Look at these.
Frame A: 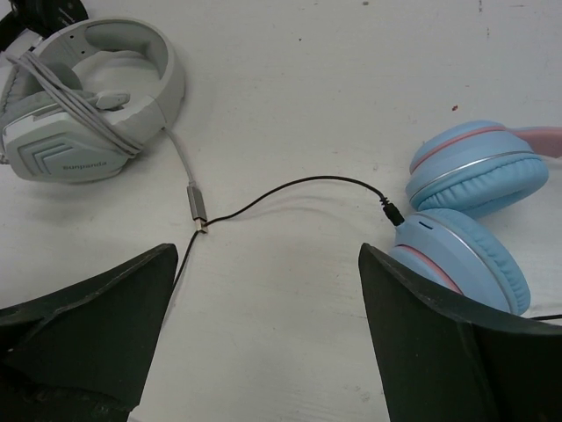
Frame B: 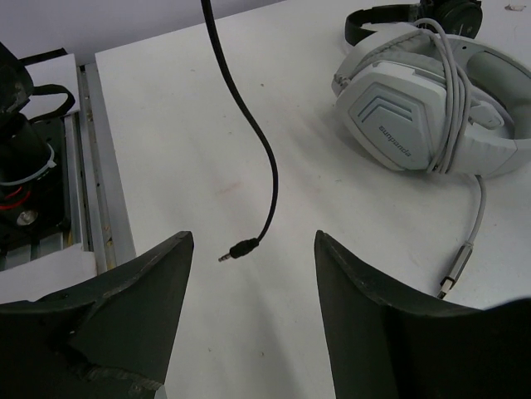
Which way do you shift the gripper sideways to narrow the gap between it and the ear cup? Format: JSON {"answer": "right"}
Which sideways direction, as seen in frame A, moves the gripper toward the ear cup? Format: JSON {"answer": "right"}
